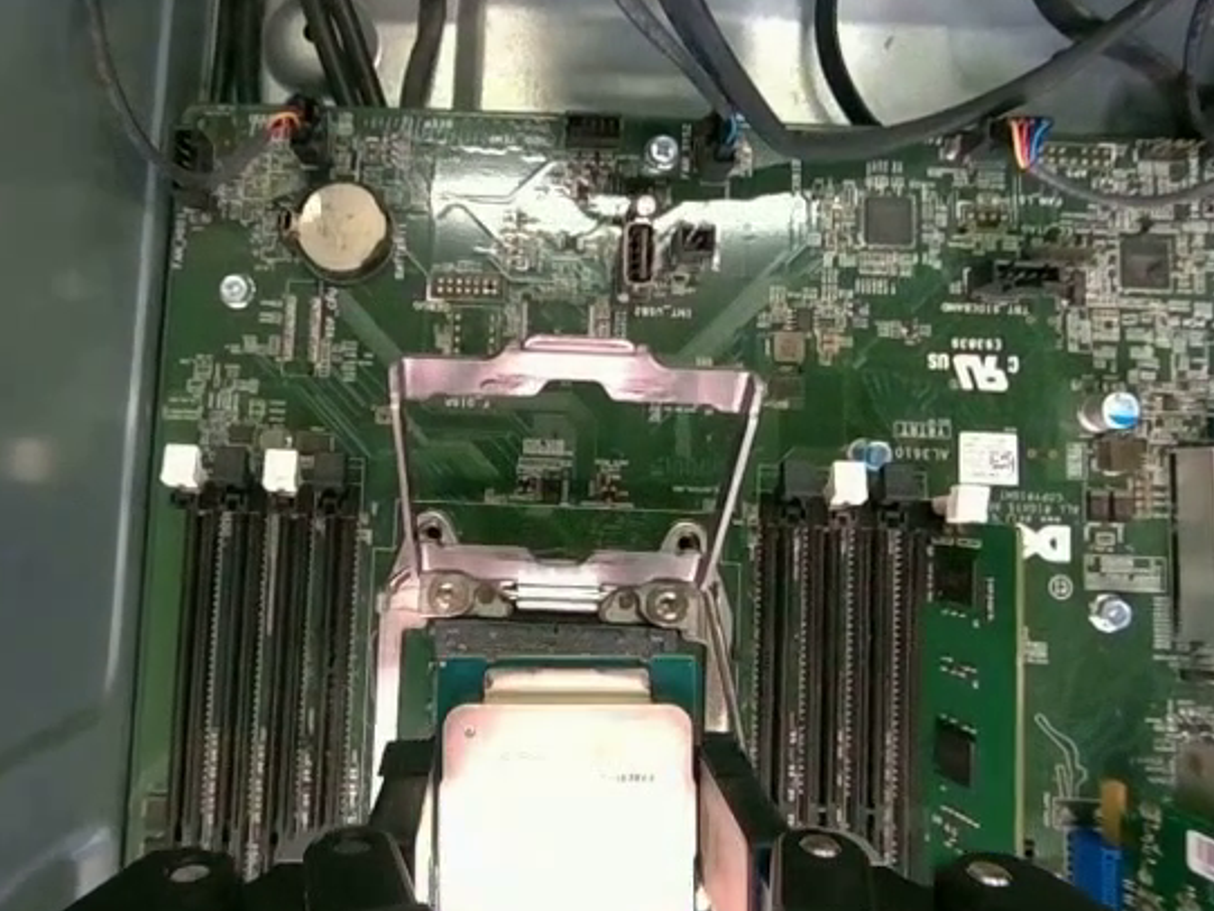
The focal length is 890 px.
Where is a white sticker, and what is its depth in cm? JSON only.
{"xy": [983, 452], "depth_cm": 19.6}
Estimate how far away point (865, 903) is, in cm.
9.4
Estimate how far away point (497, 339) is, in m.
0.199
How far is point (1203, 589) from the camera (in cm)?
18.5
